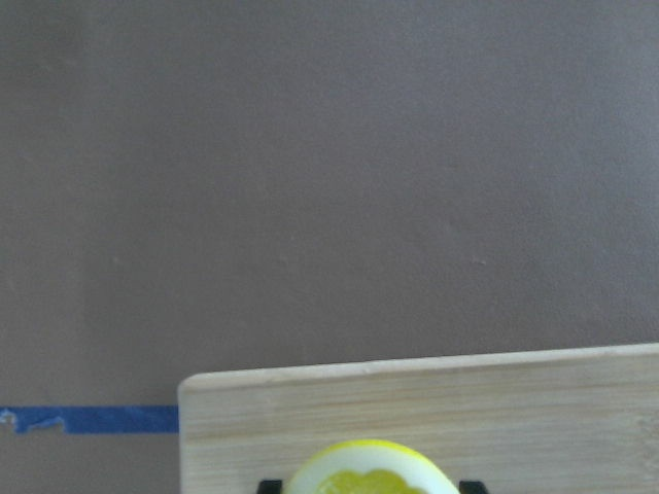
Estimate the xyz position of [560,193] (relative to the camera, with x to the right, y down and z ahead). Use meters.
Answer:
(0.089, -0.020, 0.185)

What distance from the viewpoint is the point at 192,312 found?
0.609 feet

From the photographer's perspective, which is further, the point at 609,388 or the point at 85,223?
the point at 85,223

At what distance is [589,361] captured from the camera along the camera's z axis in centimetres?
15.9

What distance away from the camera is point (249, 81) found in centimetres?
19.6

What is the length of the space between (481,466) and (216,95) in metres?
0.17

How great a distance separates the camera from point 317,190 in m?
0.19

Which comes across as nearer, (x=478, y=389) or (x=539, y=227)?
(x=478, y=389)

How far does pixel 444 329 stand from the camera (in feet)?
0.59

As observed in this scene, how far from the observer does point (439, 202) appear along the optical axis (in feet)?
0.61

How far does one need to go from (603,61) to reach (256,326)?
17.4 cm

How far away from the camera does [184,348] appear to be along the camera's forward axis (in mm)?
184

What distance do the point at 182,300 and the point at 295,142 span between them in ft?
0.25

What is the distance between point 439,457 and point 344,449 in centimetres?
3.5

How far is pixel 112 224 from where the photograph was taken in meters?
0.19

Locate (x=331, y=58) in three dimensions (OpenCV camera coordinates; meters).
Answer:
(0.000, -0.077, 0.196)

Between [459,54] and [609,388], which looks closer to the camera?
[609,388]

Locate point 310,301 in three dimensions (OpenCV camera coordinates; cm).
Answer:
(-0.8, 2.2, 18.4)

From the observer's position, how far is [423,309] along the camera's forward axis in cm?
18.2

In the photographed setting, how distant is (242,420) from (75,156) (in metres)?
0.13
